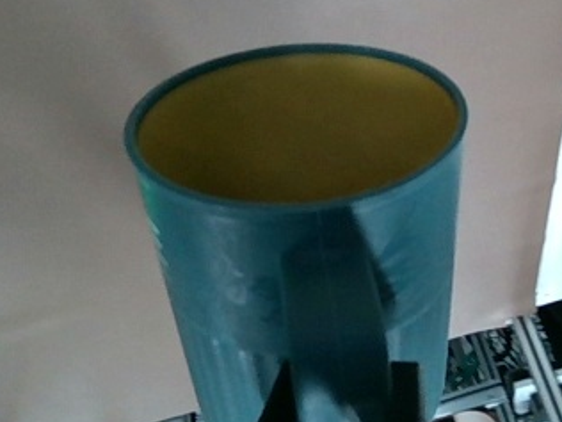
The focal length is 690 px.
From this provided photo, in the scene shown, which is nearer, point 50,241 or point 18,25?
point 18,25

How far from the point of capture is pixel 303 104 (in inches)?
7.31

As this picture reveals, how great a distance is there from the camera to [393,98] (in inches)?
6.99

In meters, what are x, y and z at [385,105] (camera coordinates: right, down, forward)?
(0.028, -0.028, 0.179)

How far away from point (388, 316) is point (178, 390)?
1363 millimetres

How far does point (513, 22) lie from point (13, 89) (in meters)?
0.534

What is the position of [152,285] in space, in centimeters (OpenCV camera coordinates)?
(-18.8, 11.0, 108.9)

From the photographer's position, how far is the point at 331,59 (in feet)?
0.595

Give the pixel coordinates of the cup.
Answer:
(290,193)

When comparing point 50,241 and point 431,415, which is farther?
point 50,241

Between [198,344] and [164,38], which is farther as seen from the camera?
[164,38]

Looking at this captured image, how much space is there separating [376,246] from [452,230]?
0.088 feet

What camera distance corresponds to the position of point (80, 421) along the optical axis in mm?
1482

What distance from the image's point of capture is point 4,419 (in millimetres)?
1401

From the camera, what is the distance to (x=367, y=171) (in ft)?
0.611

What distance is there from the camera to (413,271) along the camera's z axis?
148mm

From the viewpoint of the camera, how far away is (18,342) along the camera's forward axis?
1.167 meters

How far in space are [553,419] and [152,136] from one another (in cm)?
134.7
